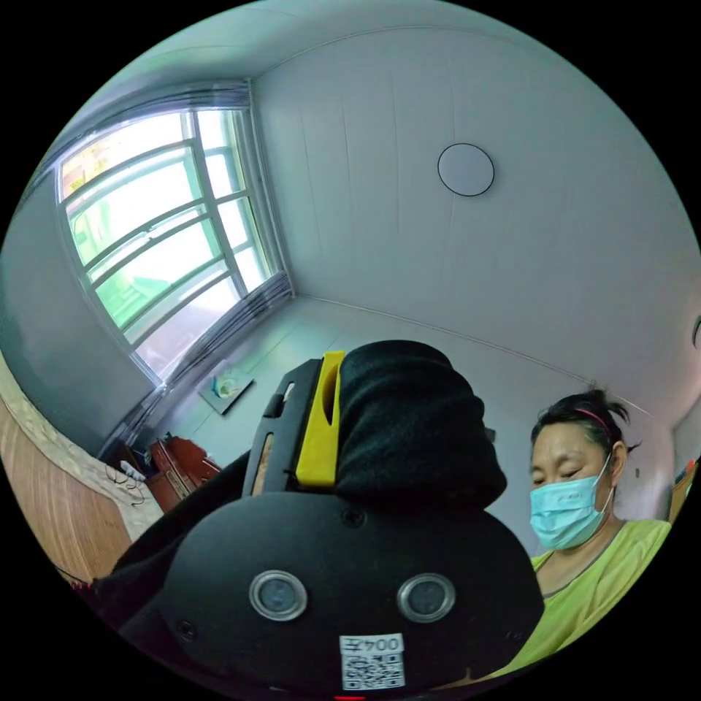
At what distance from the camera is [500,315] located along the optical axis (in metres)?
1.880

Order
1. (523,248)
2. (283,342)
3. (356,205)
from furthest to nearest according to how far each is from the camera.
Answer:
(283,342) > (356,205) > (523,248)

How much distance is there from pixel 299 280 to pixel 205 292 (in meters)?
1.573

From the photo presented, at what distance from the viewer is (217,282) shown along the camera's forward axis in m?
2.366

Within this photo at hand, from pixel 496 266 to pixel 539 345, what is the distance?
3.497 feet

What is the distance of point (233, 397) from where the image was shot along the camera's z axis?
2.207 m

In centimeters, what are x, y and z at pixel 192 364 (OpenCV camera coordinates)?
(-217.6, 8.7, 228.5)

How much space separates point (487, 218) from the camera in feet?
4.351

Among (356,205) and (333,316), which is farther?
(333,316)

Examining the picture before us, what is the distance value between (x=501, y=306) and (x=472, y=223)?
0.906 metres

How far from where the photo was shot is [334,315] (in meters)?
3.058

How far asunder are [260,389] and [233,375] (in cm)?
51.5

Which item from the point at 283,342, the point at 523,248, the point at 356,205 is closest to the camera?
the point at 523,248

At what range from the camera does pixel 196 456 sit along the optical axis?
62.25 inches

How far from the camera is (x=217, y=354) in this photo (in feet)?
8.599

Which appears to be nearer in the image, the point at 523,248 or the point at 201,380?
the point at 523,248

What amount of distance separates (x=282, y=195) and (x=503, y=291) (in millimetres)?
2953

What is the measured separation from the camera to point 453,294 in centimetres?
207.0

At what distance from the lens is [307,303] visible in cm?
340.0

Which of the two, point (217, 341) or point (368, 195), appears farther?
point (217, 341)

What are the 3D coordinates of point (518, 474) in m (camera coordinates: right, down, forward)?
(1.412, 1.001, 1.263)

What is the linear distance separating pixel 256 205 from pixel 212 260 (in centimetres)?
100.9

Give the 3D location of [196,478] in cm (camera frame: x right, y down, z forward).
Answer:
(-146.1, 112.5, 138.7)
